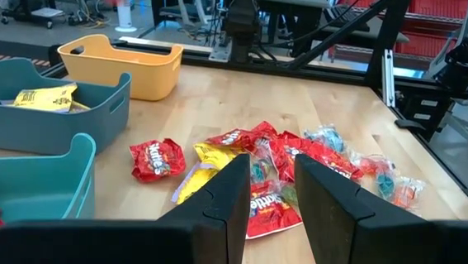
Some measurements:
Two claims: the yellow packet at (x=51, y=99) is to the left of the red packet at (x=158, y=157), or the yellow packet at (x=51, y=99) is to the right of the red packet at (x=158, y=157), from the camera's view. Which direction appears in the false claim: right or left? Answer: right
Cutting the photo along a vertical line between the red packet at (x=158, y=157) and the yellow packet at (x=51, y=99), which half, left or right, would the red packet at (x=158, y=157) end up in? Answer: right
